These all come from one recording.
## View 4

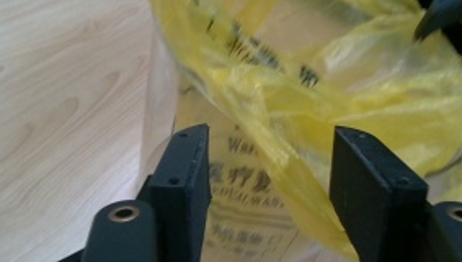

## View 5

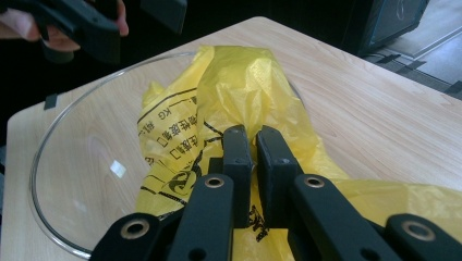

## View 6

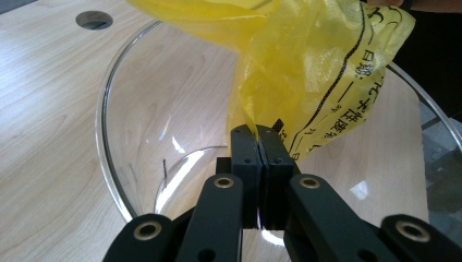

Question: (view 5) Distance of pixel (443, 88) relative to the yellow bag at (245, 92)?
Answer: It comes to 163.1 centimeters.

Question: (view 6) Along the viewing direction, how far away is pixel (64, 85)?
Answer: It's about 27.2 centimeters away.

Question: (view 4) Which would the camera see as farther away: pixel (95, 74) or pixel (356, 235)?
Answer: My answer is pixel (95, 74).

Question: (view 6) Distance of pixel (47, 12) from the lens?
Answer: Approximately 33.7 centimeters.

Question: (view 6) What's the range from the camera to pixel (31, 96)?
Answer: Around 25.5 centimeters.

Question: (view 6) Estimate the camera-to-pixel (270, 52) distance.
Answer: Somewhere near 10.2 centimeters.

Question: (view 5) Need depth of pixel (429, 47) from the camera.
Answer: Maybe 153.8 centimeters.

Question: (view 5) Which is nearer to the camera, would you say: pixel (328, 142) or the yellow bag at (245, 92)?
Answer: The yellow bag at (245, 92), by the look of it.

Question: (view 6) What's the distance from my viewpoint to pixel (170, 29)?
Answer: Pixel (170, 29) sits about 37.4 centimeters away.

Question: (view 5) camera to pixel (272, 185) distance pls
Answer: Roughly 7.7 centimeters from the viewpoint.

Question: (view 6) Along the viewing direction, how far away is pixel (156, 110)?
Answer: Around 27.9 centimeters.

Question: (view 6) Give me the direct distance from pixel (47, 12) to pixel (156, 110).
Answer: It's about 23.6 centimeters.

